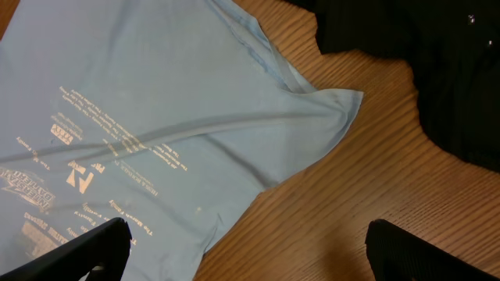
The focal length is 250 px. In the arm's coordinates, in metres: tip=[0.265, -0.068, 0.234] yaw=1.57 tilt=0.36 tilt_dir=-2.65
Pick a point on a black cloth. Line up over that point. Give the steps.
Black cloth: at (438, 33)
Where the gripper would land: (281, 146)
Offset right in the image ≈ 0.163 m
Offset up in the image ≈ 0.127 m
Image right, in the arm's axes = (cos(yaw), sin(yaw)) = (cos(1.57), sin(1.57)) = (0.001, 1.000)
Image up, in the arm's axes = (-sin(yaw), cos(yaw)) = (-1.000, 0.001)
Move = offset right * image right + offset up * image up = 0.163 * (0.001, 1.000) + 0.127 * (-1.000, 0.001) = (-0.127, 0.163) m
Target = tip + move = (0.265, -0.068) + (-0.127, 0.163) = (0.138, 0.095) m
Distance to move = sqrt((-0.127)^2 + 0.163^2) = 0.207 m
Lined up to begin with (within 0.02 m)? 0.207 >= 0.02, so no
